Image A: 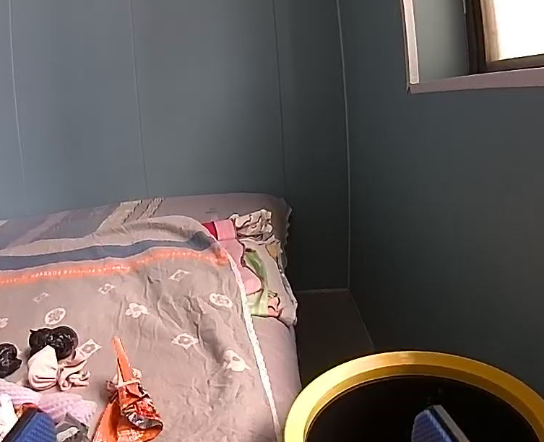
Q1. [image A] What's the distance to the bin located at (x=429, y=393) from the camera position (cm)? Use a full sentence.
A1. The bin located at (x=429, y=393) has a depth from the camera of 46 cm.

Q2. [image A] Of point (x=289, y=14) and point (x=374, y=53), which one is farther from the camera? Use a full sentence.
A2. Seen from the camera, of point (x=374, y=53) and point (x=289, y=14) the further one is point (x=289, y=14).

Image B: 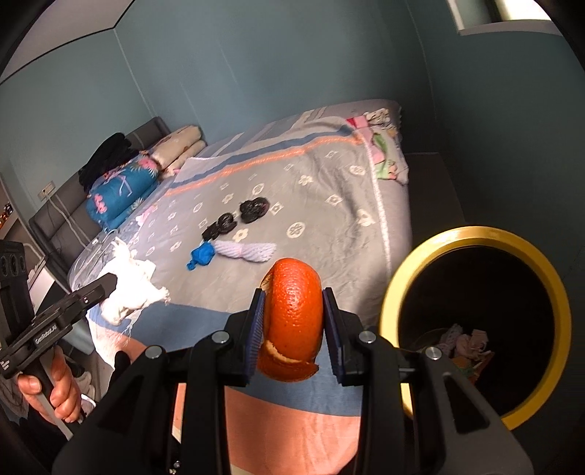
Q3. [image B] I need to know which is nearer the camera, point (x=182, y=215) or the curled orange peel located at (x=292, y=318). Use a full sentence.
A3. In the depth comparison of point (x=182, y=215) and the curled orange peel located at (x=292, y=318), the closer one is the curled orange peel located at (x=292, y=318).

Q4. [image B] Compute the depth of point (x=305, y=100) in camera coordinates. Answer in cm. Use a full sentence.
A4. The depth of point (x=305, y=100) is 151 cm.

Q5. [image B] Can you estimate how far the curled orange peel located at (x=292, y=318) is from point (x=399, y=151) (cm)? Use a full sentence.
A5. The curled orange peel located at (x=292, y=318) lies at a distance from point (x=399, y=151) of about 73 cm.

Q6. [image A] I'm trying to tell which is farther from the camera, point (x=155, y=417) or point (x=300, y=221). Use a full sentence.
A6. When point (x=155, y=417) and point (x=300, y=221) are compared by camera distance, the farther is point (x=300, y=221).

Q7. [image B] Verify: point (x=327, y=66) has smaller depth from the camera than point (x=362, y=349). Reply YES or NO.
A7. NO

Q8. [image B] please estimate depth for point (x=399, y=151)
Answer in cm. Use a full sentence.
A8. By my estimate, point (x=399, y=151) is 65 cm from the camera.

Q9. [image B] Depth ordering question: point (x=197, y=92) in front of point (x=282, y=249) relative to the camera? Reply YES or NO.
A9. NO

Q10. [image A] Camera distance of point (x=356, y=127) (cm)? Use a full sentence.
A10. Looking through the camera, point (x=356, y=127) is about 166 cm away.

